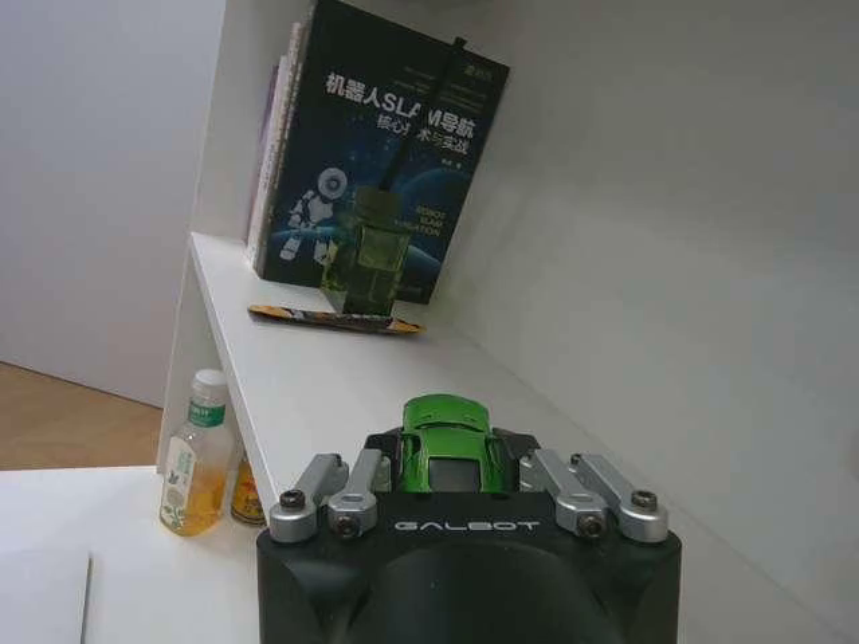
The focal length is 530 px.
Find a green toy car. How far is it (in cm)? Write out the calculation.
Location: (448, 443)
Endpoints: (401, 443), (497, 443)
Size in the image = 497 - 401 = 96 px
Physical size ≈ 3.6 cm
Distance = focal length * physical size / size in the image = 530 * 3.6 / 96 = 19.9 cm
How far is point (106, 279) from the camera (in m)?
2.003
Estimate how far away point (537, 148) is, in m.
0.464
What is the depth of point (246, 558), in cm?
63.1
